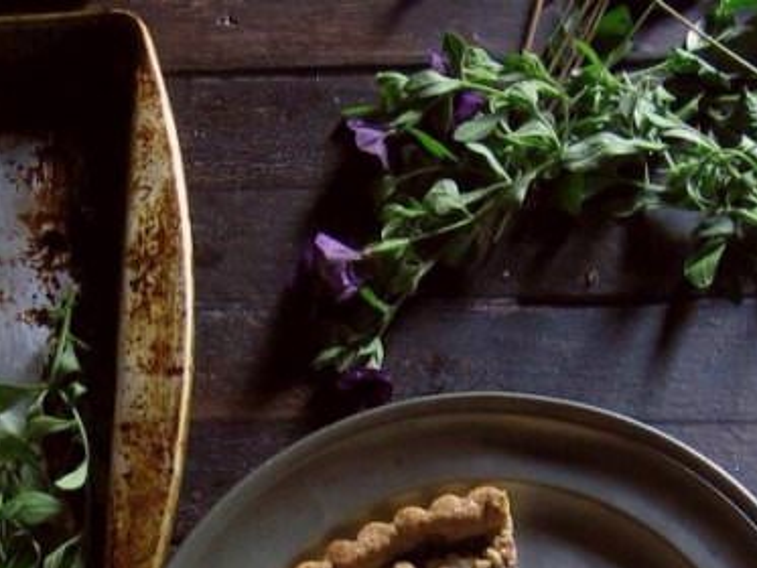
the green leaf near column 605, row 149 range from camera - 81 centimeters
distance the purple flower near column 333, row 266 to the green leaf near column 605, row 149 - 10 centimeters
the surface at column 449, row 429 to the surface at column 664, row 244 straight line - 10 centimeters
